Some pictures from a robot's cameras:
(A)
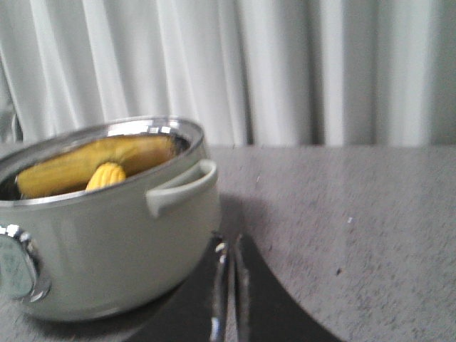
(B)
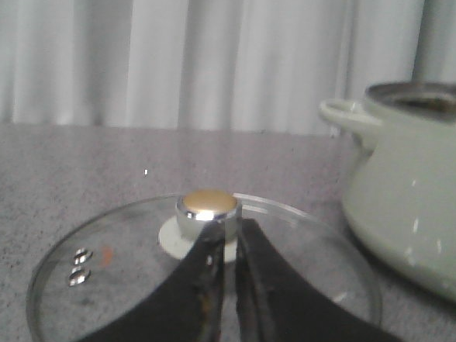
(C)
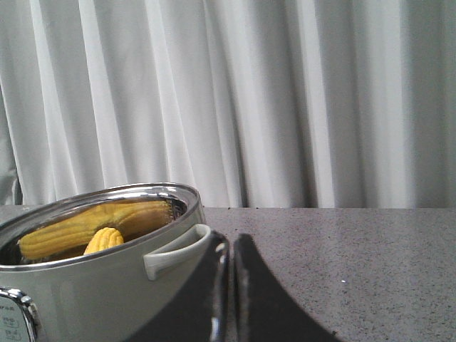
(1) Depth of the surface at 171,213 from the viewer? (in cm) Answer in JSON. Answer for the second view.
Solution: {"result_cm": 38.7}
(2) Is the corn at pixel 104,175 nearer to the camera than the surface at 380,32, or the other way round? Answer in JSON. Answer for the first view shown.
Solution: {"result": "corn at pixel 104,175"}
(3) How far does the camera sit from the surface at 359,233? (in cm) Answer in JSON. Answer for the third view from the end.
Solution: {"result_cm": 39.9}
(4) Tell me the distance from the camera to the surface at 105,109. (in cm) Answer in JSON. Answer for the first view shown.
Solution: {"result_cm": 86.9}
